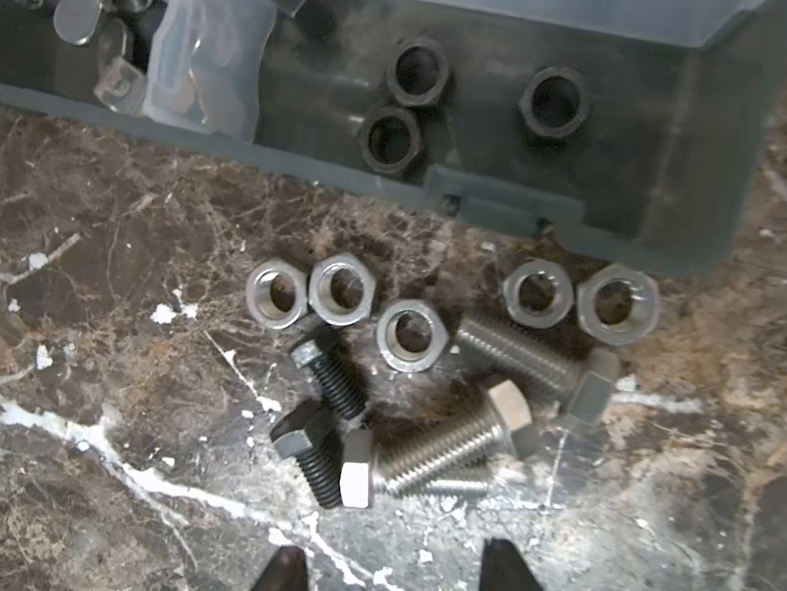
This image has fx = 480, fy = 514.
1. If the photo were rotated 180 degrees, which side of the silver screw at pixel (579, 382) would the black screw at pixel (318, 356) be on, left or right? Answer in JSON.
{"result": "right"}
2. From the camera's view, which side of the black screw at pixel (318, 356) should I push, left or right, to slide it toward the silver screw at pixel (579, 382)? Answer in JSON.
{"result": "left"}
